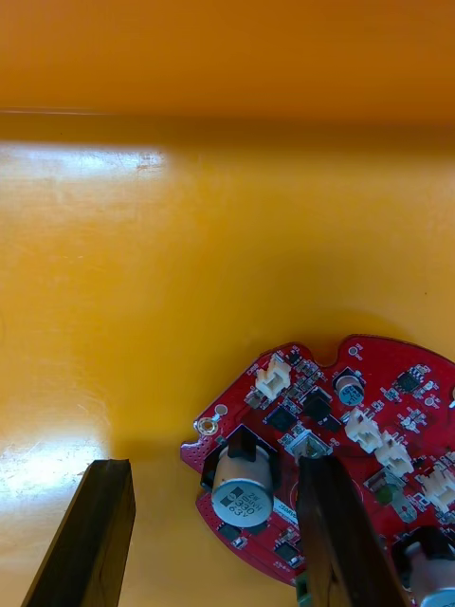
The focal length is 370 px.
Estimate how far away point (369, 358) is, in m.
0.096
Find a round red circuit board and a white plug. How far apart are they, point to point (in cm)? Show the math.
Round red circuit board: at (426, 420), depth: about 9.9 cm
White plug: at (357, 427), depth: about 9.7 cm
Offset across the image: about 1.9 cm
Depth offset = 9.9 - 9.7 = 0.2 cm
Distance = sqrt(offset across the image^2 + depth offset^2) = sqrt(1.9^2 + 0.2^2) = 1.9 cm
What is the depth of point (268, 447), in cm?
10.5
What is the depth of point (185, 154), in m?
0.092
